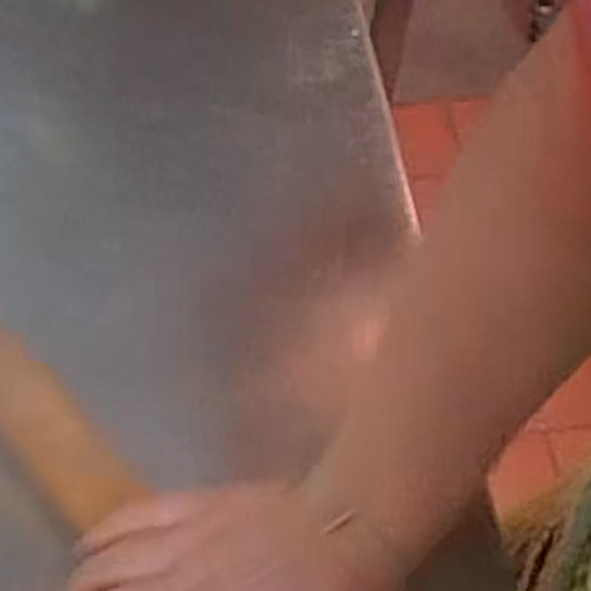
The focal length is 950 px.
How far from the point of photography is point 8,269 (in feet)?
1.585

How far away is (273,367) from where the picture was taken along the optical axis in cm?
44.4

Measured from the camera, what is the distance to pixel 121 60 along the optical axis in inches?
21.93

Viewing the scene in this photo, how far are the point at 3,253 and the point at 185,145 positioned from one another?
124 millimetres

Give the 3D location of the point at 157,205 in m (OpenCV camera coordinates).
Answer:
(-0.078, -0.050, 0.527)

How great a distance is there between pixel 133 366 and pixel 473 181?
17.6 centimetres

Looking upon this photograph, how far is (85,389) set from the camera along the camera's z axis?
434 mm

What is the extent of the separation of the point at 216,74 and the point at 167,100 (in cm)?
3.3

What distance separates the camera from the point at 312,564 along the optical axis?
1.173 ft

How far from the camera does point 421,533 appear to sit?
0.369 metres

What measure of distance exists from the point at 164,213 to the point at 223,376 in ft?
0.407

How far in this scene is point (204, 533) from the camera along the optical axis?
0.376m

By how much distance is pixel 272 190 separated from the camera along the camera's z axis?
53.3 cm

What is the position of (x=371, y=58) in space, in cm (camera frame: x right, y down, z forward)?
(4.5, -14.7, 58.9)

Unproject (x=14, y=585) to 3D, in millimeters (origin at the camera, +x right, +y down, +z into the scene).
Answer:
(-115, 118, 383)

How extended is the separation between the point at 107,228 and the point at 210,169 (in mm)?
67

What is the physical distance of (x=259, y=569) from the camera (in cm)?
36.0
